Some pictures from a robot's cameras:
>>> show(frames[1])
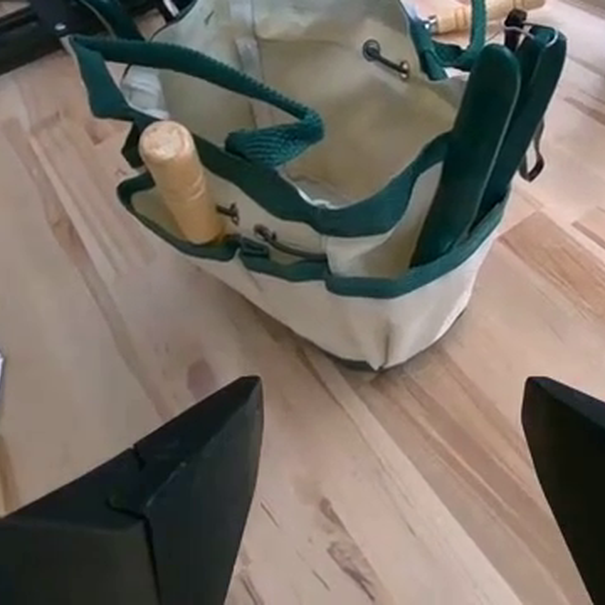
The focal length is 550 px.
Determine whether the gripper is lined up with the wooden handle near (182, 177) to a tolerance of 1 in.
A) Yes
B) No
B)
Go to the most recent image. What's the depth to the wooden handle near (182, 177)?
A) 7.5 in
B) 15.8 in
A)
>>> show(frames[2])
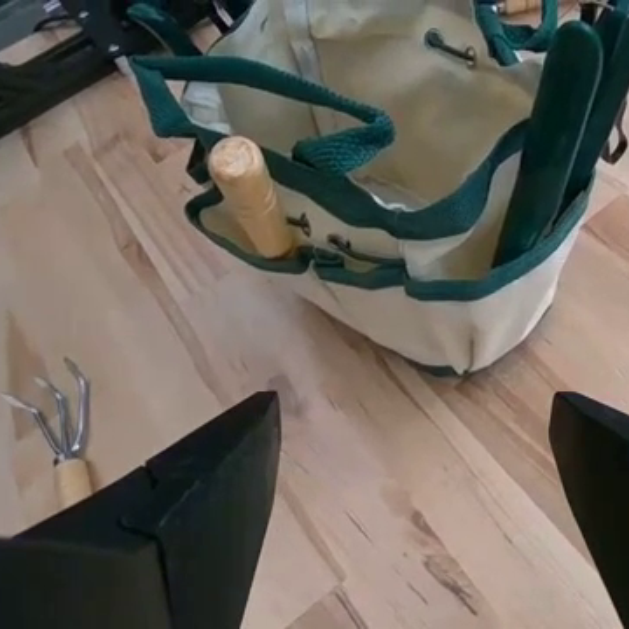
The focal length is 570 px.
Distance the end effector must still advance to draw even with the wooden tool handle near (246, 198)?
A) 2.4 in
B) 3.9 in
B)
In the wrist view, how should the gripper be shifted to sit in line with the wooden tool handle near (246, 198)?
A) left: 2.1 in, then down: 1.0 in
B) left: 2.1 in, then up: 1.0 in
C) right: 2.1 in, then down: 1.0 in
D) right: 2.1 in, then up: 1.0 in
B)
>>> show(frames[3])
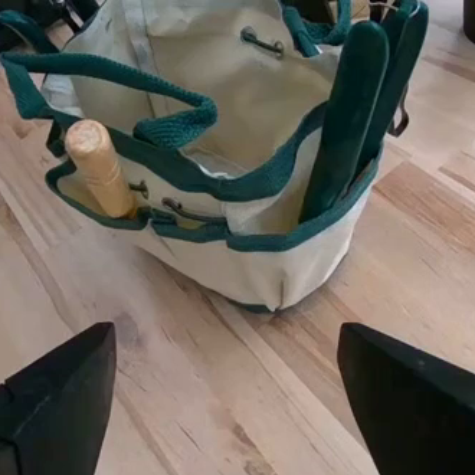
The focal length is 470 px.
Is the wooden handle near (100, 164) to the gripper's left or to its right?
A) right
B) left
B)
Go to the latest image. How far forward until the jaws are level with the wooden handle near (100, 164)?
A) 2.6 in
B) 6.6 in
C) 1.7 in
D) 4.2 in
D)
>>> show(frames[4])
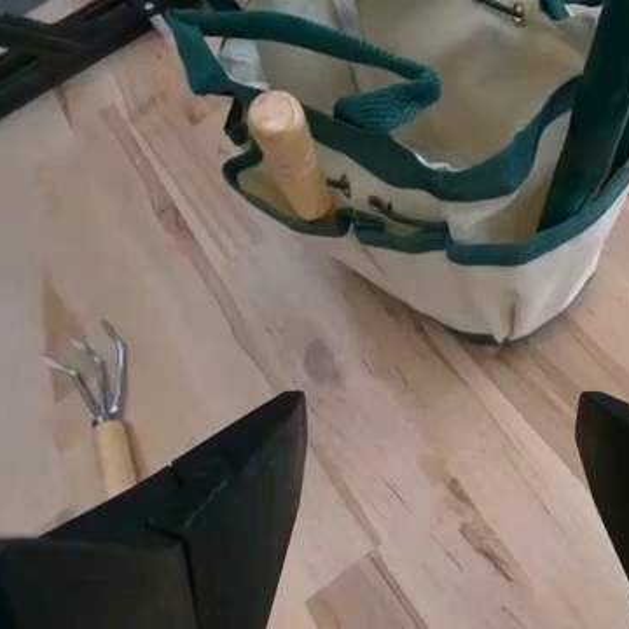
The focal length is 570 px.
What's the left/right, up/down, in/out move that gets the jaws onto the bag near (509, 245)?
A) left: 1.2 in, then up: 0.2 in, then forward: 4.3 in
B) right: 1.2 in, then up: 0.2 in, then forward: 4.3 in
B)
